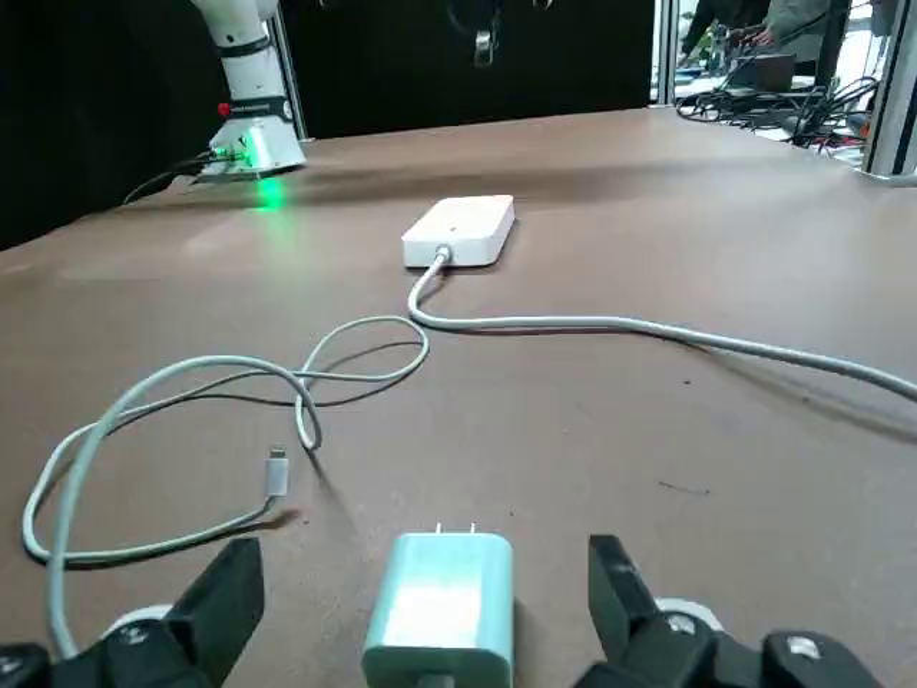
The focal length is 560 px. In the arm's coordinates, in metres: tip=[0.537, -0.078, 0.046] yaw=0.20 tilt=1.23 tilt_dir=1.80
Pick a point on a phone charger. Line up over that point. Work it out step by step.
Phone charger: pixel (440, 611)
Going straight down, the gripper lands at: (438, 595)
Offset right in the picture ~ 0.001 m
Offset up in the picture ~ -0.005 m
Picture right, in the arm's axes = (cos(yaw), sin(yaw)) = (cos(0.20), sin(0.20)) = (0.980, 0.199)
Picture up, in the arm's axes = (-sin(yaw), cos(yaw)) = (-0.199, 0.980)
Move = offset right * picture right + offset up * picture up = 0.001 * (0.980, 0.199) + (-0.005) * (-0.199, 0.980) = (0.002, -0.005) m
New position = tip + move = (0.537, -0.078) + (0.002, -0.005) = (0.539, -0.083) m
Length of the move = sqrt(0.002**2 + (-0.005)**2) = 0.005 m
Lined up already (within 0.02 m)? 0.005 < 0.02, so yes
